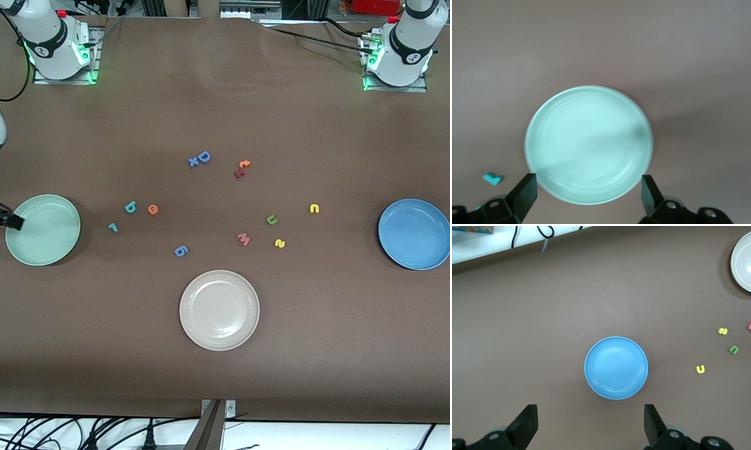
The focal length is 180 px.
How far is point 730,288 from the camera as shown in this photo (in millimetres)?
567

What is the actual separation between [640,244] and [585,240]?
0.18 meters

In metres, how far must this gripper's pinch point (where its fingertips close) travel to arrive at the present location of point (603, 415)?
0.46

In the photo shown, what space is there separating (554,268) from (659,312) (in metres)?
0.36

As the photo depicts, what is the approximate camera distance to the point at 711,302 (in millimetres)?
570

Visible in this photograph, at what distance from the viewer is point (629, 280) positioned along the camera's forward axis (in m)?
0.57

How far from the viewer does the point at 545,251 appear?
0.58 m

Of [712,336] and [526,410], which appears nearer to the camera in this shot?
[526,410]

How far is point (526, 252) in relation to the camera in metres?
0.58

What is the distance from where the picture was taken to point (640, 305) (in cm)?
57.6

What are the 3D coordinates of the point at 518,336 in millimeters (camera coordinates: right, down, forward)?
(-277, -14, 588)

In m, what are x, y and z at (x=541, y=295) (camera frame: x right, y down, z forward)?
(-0.197, -0.145, 0.583)

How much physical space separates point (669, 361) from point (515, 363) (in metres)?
0.50

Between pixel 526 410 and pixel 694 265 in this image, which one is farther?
pixel 694 265

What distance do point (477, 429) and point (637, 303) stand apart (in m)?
0.67

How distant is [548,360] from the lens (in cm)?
58.7

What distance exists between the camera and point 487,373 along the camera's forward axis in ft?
1.95

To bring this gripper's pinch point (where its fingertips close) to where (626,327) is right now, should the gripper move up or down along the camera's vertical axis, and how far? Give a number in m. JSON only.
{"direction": "up", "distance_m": 0.102}

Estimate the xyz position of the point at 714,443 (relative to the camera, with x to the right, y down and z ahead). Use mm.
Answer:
(58, 54, 93)

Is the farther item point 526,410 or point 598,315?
point 598,315

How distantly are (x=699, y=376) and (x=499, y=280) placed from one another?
2.354 feet

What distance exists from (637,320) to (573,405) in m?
0.34

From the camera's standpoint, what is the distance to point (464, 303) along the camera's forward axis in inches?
23.24

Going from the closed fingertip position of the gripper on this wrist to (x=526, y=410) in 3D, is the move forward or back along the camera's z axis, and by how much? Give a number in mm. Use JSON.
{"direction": "back", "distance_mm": 28}

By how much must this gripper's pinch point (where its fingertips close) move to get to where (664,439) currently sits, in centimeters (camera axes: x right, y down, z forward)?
(4.5, -0.6, -6.3)
